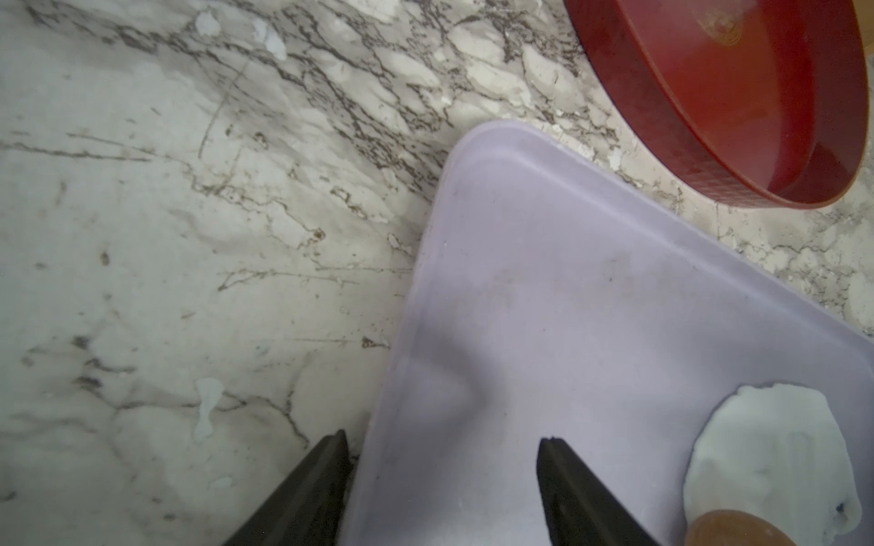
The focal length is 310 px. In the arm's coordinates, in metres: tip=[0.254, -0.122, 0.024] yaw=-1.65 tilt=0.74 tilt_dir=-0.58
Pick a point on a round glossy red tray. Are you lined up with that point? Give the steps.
Round glossy red tray: at (733, 94)
Spot straight below the gripper: (427, 439)
Offset right in the picture ≈ 0.217 m
Offset up in the picture ≈ 0.182 m
Picture right, in the arm's axes = (cos(yaw), sin(yaw)) = (cos(-1.65), sin(-1.65)) = (-0.079, -0.997)
Picture up, in the arm's axes = (-sin(yaw), cos(yaw)) = (0.997, -0.079)
Move = offset right * picture right + offset up * picture up = 0.217 * (-0.079, -0.997) + 0.182 * (0.997, -0.079) = (0.164, -0.231) m
New position = tip + move = (0.254, -0.122) + (0.164, -0.231) = (0.418, -0.353) m
Length of the move = sqrt(0.164^2 + (-0.231)^2) = 0.283 m
Lined up (within 0.02 m)? 0.283 >= 0.02, so no
